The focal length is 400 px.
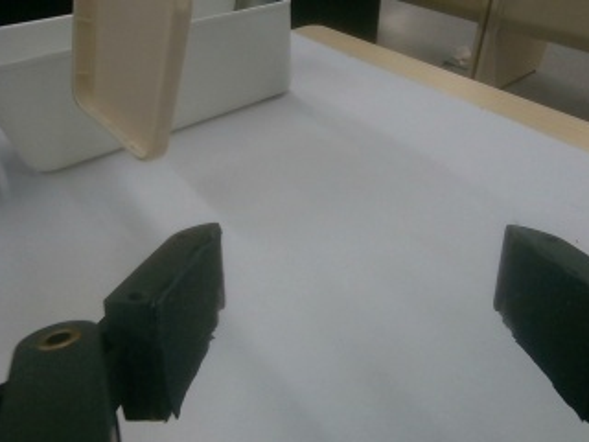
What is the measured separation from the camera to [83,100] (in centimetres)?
26.8

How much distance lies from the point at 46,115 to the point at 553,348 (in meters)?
0.366

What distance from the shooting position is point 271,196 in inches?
12.46

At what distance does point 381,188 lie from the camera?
314 mm

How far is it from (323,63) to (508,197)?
0.994 ft

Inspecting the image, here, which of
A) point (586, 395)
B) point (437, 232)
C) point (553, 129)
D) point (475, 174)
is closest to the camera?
point (586, 395)

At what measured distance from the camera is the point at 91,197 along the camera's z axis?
33.0cm

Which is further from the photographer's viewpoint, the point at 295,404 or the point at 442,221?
the point at 442,221

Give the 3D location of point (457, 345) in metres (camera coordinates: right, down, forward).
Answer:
(0.089, 0.068, 0.211)

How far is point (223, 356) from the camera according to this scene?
219mm

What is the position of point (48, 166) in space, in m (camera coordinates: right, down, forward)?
(-0.205, -0.046, 0.350)

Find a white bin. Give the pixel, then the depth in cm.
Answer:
[238,48], 38.0 cm

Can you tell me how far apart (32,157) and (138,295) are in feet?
1.103

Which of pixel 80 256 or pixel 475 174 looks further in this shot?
pixel 475 174

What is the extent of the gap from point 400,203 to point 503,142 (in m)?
0.134

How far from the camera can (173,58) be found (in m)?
0.201

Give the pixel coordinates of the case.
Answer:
(131, 63)

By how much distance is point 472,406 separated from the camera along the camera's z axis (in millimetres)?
186

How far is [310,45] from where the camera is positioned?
549 millimetres
